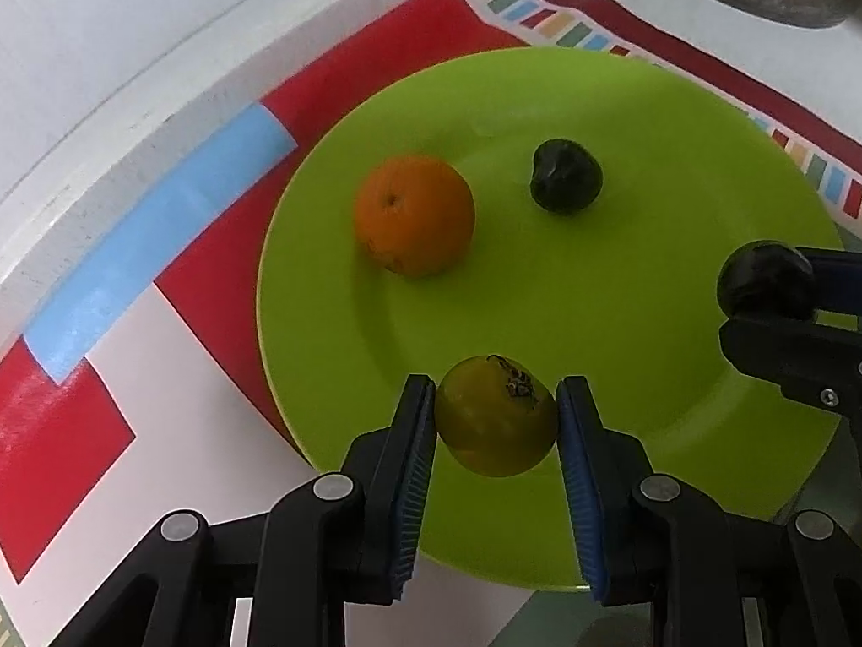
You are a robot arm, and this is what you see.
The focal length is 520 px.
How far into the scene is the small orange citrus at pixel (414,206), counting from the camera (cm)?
16.4
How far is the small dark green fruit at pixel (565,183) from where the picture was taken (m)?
0.186
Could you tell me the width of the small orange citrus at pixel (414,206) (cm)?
4.1
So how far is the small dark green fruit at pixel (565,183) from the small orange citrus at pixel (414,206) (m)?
0.056
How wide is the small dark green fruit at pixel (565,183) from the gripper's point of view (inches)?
1.0
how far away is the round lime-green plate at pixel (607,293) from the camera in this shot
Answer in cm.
18.4
